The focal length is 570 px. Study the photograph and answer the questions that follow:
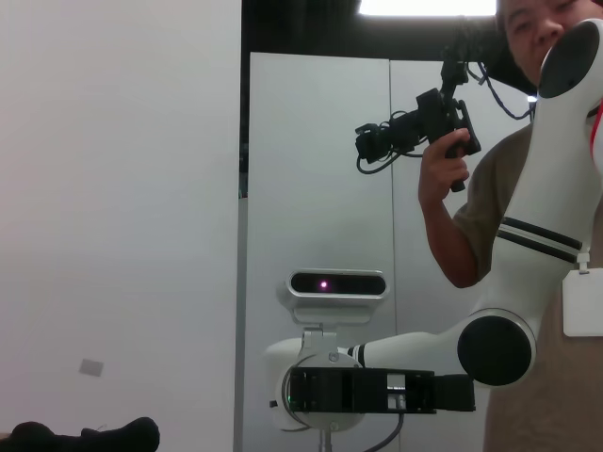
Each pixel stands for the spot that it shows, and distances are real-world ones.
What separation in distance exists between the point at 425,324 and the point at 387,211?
32.1 cm

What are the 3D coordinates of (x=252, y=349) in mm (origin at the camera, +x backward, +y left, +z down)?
(-1443, 107, 305)

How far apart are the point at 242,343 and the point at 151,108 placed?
0.747 metres

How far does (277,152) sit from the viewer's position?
1.558 metres

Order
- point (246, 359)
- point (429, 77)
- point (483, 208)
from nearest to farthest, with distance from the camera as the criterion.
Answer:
point (483, 208) → point (246, 359) → point (429, 77)

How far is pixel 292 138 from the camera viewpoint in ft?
5.166

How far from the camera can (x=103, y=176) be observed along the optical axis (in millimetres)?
849

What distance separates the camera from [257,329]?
1.453 m

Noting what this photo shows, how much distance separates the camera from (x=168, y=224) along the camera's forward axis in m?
0.856

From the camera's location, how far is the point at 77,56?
2.878ft

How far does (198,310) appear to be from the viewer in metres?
0.842

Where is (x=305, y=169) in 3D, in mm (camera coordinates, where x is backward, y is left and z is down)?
(-1562, -28, -161)

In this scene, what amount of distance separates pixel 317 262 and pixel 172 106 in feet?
2.380

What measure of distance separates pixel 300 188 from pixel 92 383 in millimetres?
868

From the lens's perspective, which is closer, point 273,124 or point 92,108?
point 92,108

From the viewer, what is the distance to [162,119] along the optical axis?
88.5cm

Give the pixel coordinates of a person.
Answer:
[492, 198]

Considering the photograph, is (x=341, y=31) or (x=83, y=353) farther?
(x=341, y=31)
